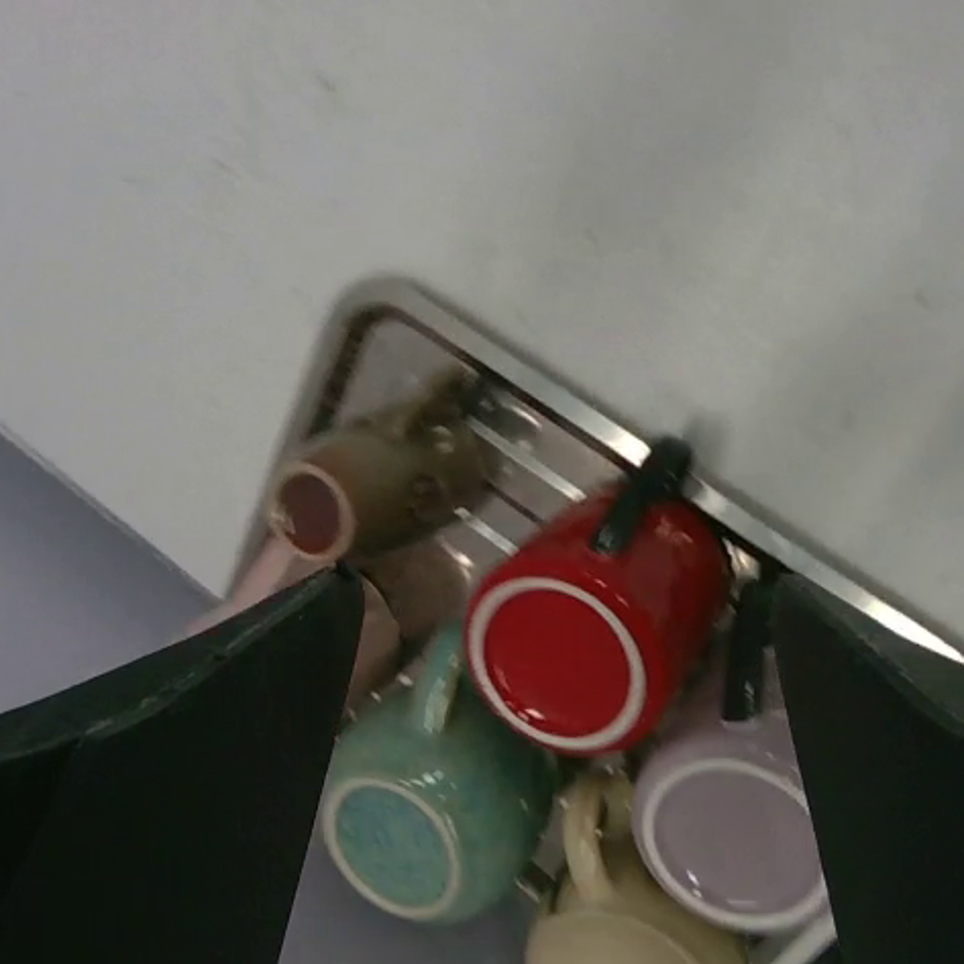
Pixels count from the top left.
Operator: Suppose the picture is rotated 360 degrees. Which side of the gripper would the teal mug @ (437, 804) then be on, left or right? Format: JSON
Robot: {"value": "left"}
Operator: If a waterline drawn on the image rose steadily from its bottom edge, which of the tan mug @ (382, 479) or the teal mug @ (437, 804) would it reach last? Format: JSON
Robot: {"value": "the tan mug"}
